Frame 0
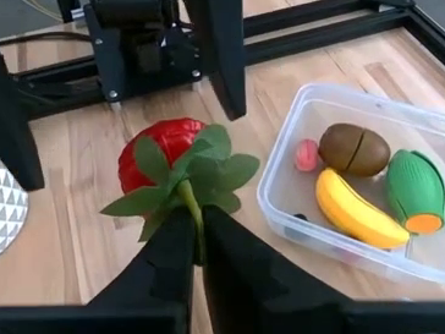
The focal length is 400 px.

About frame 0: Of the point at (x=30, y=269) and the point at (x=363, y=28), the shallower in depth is the point at (x=30, y=269).
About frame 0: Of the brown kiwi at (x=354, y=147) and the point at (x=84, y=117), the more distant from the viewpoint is the point at (x=84, y=117).
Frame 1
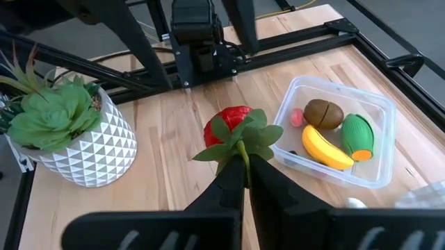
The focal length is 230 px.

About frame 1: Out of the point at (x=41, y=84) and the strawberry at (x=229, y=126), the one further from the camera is the point at (x=41, y=84).
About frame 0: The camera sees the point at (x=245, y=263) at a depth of 7.3cm.
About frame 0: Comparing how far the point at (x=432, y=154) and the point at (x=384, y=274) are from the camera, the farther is the point at (x=432, y=154).
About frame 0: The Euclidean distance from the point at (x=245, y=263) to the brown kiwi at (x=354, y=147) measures 35.5cm.
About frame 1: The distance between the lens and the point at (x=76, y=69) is 36.3cm.
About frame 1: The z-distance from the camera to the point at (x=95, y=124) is 29.3cm.
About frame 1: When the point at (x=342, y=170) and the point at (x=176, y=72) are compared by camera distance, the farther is the point at (x=176, y=72).
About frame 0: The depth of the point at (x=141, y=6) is 38.9cm.
